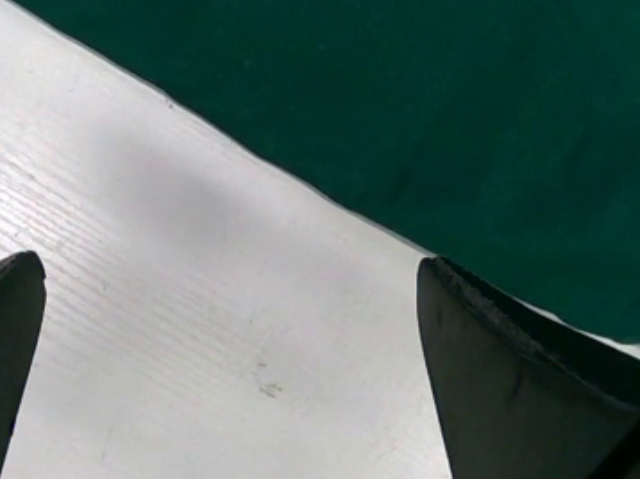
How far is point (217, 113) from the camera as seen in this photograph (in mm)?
276

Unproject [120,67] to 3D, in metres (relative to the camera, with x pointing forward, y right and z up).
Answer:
(0.265, -0.078, 0.067)

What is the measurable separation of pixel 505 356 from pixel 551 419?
0.016 metres

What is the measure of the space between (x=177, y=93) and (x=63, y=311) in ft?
0.331

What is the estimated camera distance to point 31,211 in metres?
0.272

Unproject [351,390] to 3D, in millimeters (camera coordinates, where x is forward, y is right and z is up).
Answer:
(317, 13, -66)

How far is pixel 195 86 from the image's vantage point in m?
0.271

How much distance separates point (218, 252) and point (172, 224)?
2.3 centimetres

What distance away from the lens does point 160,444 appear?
303mm

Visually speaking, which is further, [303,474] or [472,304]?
[303,474]

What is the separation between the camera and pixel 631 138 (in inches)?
10.69

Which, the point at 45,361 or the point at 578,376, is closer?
the point at 578,376

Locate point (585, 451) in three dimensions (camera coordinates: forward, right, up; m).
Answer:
(0.078, 0.028, -0.022)

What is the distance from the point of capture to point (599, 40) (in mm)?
270

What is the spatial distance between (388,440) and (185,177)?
0.491 feet

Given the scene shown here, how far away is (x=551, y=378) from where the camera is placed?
0.088 meters

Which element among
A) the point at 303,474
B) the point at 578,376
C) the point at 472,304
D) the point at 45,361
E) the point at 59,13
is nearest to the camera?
the point at 578,376

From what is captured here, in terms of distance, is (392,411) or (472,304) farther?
(392,411)

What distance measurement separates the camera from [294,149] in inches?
11.15

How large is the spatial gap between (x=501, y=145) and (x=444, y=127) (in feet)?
0.075

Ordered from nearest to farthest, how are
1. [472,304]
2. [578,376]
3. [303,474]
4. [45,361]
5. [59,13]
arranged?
[578,376]
[472,304]
[59,13]
[45,361]
[303,474]

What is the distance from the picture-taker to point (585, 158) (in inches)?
10.79

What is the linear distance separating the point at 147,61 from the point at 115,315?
10.5 centimetres
